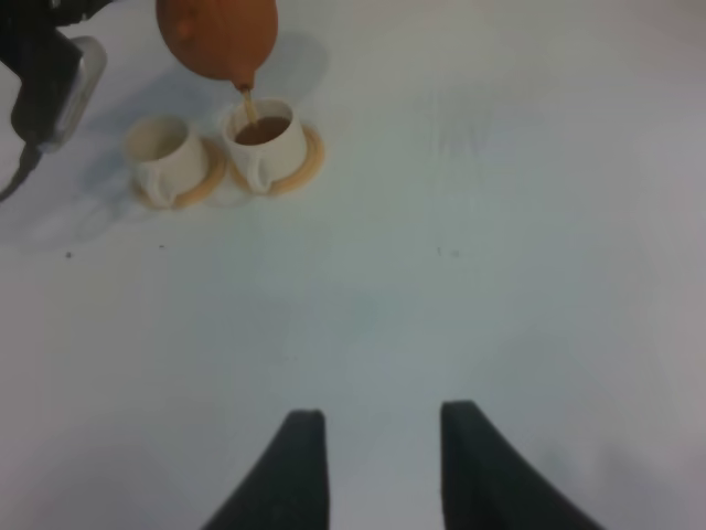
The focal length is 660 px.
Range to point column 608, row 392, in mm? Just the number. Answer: 363
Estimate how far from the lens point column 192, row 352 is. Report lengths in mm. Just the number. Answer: 421
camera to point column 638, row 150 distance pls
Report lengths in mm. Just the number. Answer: 475
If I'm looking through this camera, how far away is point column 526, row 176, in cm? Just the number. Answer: 47
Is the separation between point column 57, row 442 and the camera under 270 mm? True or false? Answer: False
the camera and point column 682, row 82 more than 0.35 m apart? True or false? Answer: True
